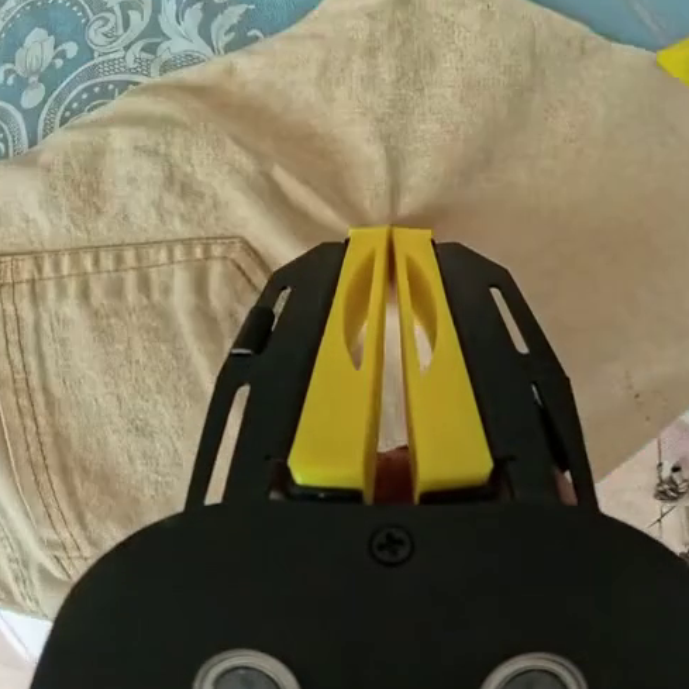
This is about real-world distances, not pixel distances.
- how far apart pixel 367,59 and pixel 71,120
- 18 centimetres
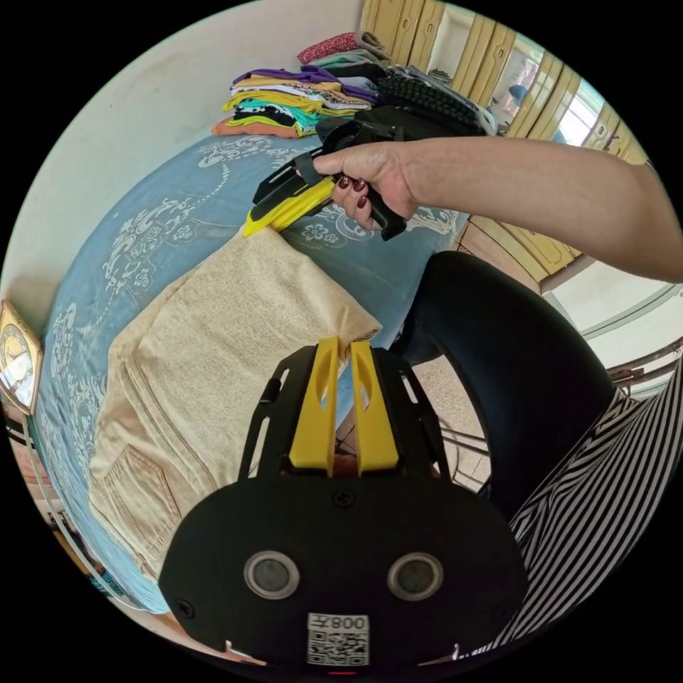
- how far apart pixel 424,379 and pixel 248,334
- 81 centimetres
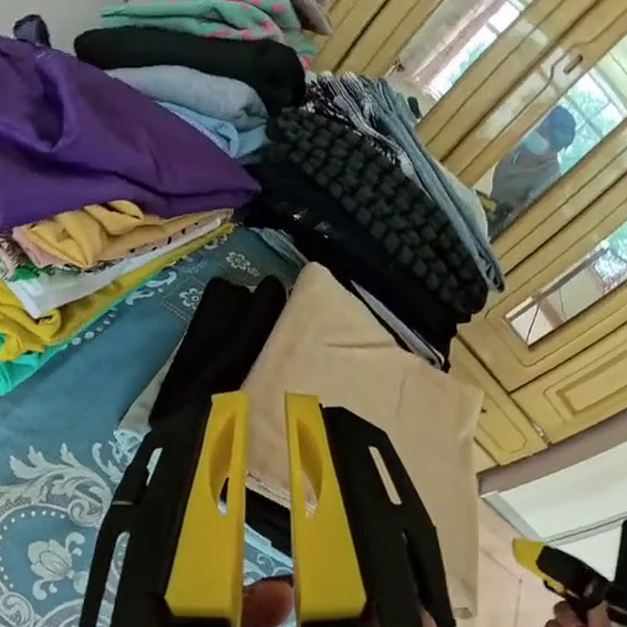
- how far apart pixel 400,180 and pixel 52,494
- 55 centimetres
